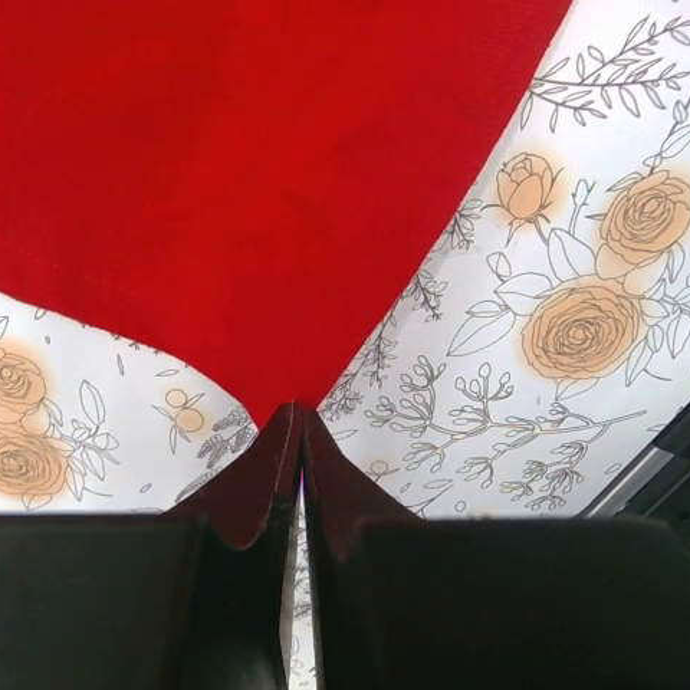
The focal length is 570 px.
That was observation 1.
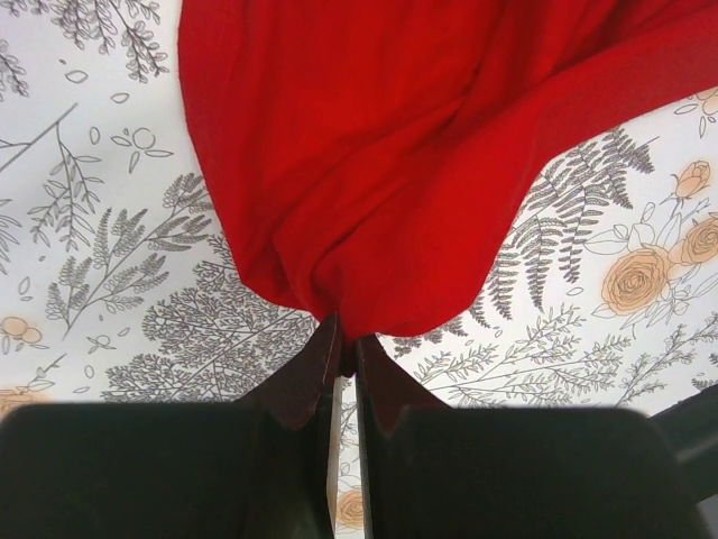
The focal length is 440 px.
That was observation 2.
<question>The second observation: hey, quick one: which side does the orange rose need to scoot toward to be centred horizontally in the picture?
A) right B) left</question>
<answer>B)</answer>
